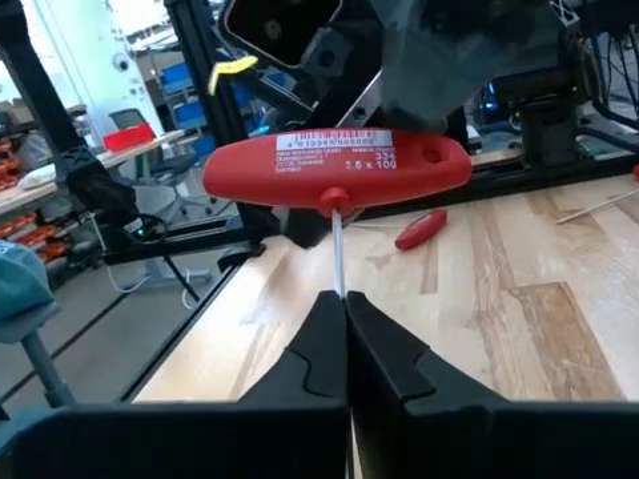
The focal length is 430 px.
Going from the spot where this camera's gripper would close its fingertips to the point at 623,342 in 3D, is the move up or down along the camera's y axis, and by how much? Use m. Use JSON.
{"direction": "down", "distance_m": 0.039}

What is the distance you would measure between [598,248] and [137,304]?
2.34 m

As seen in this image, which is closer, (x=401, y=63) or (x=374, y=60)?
(x=401, y=63)

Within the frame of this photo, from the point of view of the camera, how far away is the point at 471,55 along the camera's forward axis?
149 millimetres

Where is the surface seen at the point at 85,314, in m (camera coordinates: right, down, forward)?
(-1.309, 0.421, 2.355)

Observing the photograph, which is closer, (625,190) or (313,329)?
(313,329)

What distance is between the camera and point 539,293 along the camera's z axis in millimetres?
308

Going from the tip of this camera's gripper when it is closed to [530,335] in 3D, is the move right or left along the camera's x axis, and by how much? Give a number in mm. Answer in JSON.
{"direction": "right", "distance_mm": 124}

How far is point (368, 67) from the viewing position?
196mm

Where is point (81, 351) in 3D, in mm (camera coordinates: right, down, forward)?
(-1120, 530, 1978)

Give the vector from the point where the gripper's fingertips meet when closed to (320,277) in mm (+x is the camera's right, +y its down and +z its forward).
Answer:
(-7, 19, 320)

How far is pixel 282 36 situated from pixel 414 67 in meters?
0.09

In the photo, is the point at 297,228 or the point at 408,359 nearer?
the point at 408,359

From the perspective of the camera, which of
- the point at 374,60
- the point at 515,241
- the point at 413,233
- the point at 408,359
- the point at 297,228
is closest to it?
the point at 408,359

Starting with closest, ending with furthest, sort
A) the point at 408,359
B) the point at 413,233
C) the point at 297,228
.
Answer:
the point at 408,359 < the point at 297,228 < the point at 413,233

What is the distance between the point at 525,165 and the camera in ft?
1.63

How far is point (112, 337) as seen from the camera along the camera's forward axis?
2022 mm

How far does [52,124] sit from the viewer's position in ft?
1.93

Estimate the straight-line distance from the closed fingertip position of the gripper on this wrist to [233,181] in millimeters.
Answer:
48

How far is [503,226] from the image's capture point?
41.8cm

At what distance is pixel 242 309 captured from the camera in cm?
41.1

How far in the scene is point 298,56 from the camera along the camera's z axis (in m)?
0.20

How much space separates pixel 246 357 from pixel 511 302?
0.20 m

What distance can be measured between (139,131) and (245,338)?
2494 millimetres

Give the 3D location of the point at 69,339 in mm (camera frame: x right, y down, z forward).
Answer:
(-1249, 502, 2097)

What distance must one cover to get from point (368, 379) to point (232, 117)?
1.556 ft

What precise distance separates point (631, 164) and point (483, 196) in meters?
0.14
